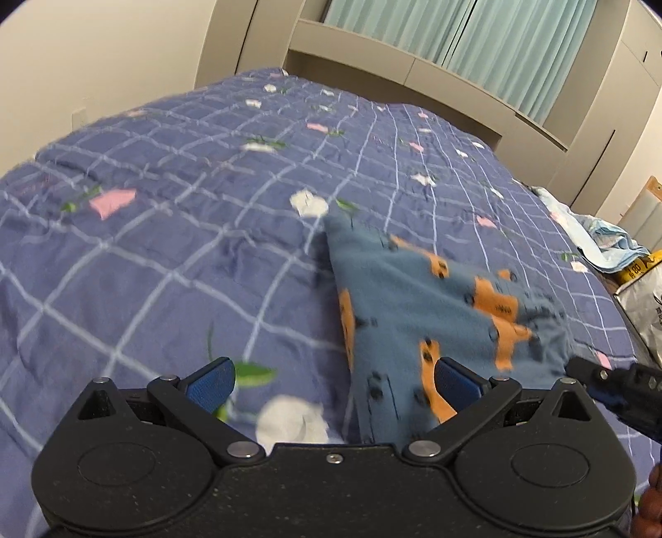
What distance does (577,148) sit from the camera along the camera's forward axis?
142.5 centimetres

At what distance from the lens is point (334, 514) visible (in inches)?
1.67

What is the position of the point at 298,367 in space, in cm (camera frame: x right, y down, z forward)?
(-2.2, 4.7, 17.5)

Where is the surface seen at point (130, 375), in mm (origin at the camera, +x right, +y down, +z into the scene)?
(-105, 46, 129)

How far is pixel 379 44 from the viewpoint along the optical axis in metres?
1.312

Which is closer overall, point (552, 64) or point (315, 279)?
point (315, 279)

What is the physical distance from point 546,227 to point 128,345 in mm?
730

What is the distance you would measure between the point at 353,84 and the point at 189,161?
1.721 meters

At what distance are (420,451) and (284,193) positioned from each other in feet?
0.963

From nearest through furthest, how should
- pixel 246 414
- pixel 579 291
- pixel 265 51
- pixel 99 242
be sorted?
pixel 246 414
pixel 99 242
pixel 579 291
pixel 265 51

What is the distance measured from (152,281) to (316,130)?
45.7 cm

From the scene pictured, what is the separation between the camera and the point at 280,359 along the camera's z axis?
0.175m

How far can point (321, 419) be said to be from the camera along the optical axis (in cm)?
15.6

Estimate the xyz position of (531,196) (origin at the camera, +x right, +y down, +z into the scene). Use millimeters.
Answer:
(531, -242, 694)

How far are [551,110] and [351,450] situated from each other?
2652 mm

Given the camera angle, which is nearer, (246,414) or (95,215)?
(246,414)

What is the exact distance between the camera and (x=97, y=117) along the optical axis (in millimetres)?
886

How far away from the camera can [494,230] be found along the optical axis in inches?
16.23

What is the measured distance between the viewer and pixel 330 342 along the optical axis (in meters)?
0.196

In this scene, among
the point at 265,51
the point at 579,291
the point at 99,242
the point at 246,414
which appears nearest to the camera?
the point at 246,414

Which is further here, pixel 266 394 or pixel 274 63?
pixel 274 63

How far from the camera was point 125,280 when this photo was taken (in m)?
0.168

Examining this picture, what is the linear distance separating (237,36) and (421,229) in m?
1.824
